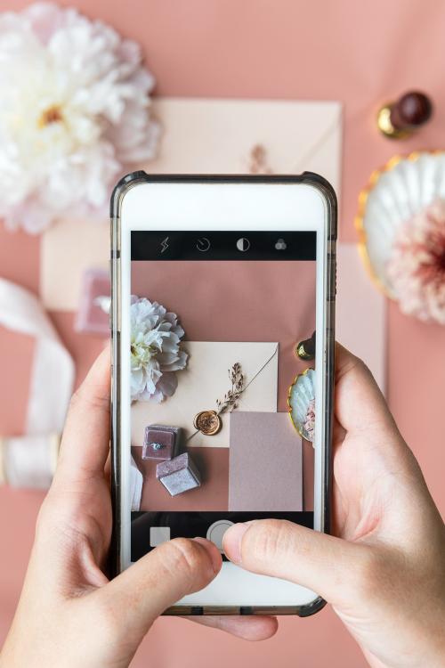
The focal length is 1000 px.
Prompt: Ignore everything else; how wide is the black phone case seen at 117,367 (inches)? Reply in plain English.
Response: The black phone case seen at 117,367 measures 3.0 inches across.

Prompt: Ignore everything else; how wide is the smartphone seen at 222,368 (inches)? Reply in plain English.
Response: The smartphone seen at 222,368 measures 3.0 inches across.

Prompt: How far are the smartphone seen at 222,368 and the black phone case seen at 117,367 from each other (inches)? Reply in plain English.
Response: Taking depth into account, the smartphone seen at 222,368 and the black phone case seen at 117,367 are 1.4 inches apart.

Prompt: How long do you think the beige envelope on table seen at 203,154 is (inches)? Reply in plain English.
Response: The physical length of the beige envelope on table seen at 203,154 comes to roughly 6.6 inches.

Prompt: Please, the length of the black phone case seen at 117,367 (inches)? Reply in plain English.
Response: The estimate for the length of the black phone case seen at 117,367 is 5.9 inches.

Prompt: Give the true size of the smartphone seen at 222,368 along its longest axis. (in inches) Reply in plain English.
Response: Taking its longest dimension, the smartphone seen at 222,368 measures about 5.9 inches.

